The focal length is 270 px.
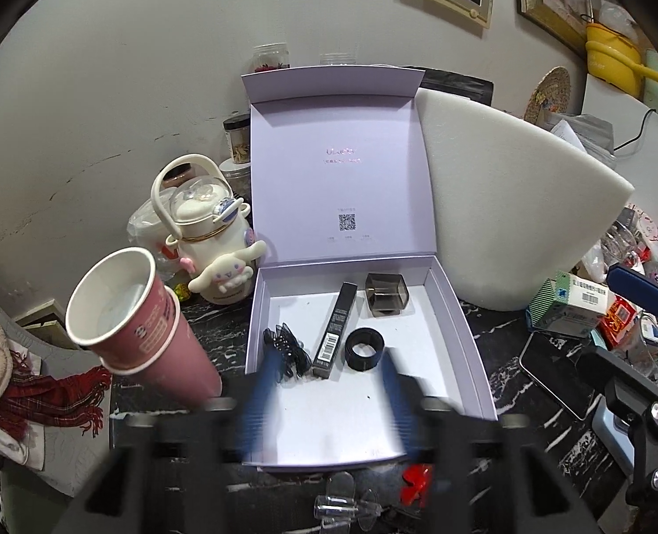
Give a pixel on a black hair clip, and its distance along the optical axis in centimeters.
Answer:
[285, 344], 27.4 centimeters

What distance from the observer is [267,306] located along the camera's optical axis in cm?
33.0

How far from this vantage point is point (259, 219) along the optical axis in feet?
1.02

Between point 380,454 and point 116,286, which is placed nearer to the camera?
point 116,286

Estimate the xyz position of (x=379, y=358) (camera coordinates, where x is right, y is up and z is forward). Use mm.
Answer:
(54, -97, 272)

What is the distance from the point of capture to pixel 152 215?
0.28 meters

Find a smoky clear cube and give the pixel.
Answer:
(386, 293)

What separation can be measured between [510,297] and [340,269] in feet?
0.78

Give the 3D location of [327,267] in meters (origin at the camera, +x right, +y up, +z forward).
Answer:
(-0.002, -0.001, 0.323)

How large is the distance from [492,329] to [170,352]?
0.36 meters

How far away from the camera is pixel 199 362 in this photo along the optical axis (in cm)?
20.9

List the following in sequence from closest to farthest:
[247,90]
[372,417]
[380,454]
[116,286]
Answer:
[116,286]
[380,454]
[372,417]
[247,90]

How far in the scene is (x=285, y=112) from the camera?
12.05 inches

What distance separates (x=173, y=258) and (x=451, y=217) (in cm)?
35.3

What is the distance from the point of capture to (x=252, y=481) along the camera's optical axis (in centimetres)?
19.1

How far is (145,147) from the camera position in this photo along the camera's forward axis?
384 mm

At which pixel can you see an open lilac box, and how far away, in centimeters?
(467, 337), 24.3 centimeters

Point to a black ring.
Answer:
[364, 344]

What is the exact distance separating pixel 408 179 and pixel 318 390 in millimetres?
269

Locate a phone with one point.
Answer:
(555, 377)

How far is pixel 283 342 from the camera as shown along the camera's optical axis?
0.900 ft

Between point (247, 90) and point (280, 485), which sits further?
point (247, 90)

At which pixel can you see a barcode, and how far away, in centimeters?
[333, 339], 27.5 centimeters
